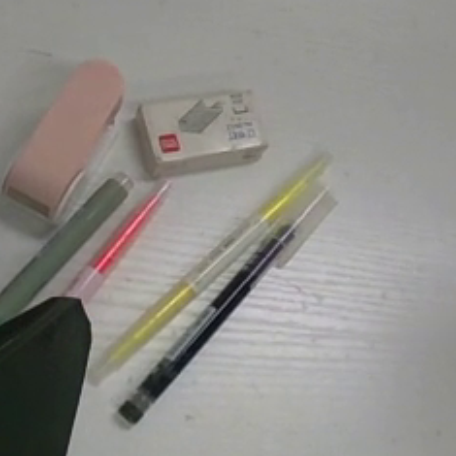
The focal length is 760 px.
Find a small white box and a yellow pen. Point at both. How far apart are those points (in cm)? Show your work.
Small white box: at (191, 132), depth ≈ 34.3 cm
Yellow pen: at (251, 229), depth ≈ 34.8 cm
Gap across the image ≈ 5.1 cm
Depth gap = 34.8 − 34.3 = 0.5 cm
Total distance = √(gap across the image² + depth gap²) = √(5.1² + 0.5²) = 5.1 cm
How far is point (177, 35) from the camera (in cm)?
37.5
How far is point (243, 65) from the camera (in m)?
0.383
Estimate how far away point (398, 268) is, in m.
0.374
